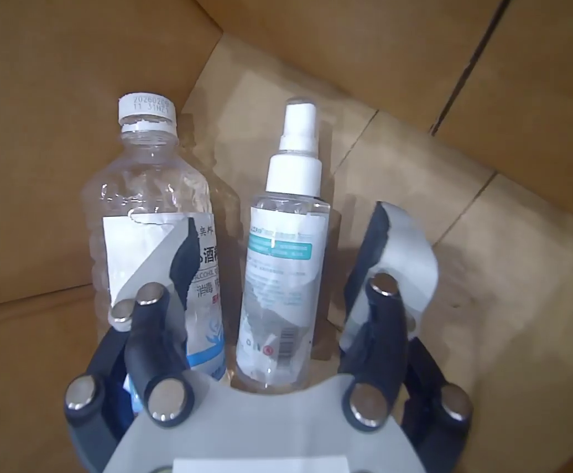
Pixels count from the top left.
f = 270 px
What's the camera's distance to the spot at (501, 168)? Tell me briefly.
Along the camera's viewing axis, the spot at (501, 168) is 10.9 centimeters out.
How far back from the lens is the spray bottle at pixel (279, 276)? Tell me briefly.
The estimated depth of the spray bottle at pixel (279, 276) from the camera is 11.6 centimeters.
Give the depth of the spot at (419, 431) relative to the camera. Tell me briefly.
The camera is separated from the spot at (419, 431) by 7.0 centimeters.
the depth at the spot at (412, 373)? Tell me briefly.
The depth of the spot at (412, 373) is 8.3 centimeters.
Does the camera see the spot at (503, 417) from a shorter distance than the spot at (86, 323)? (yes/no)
yes
